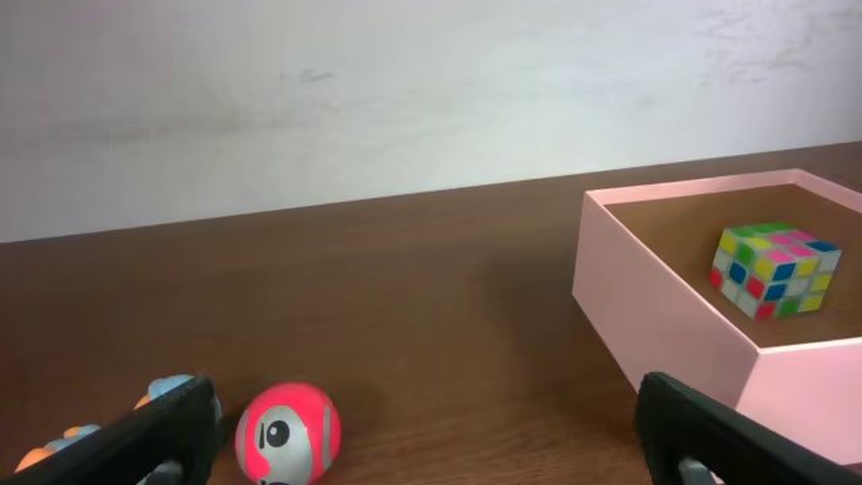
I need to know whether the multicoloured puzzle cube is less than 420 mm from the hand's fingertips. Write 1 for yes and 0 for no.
1
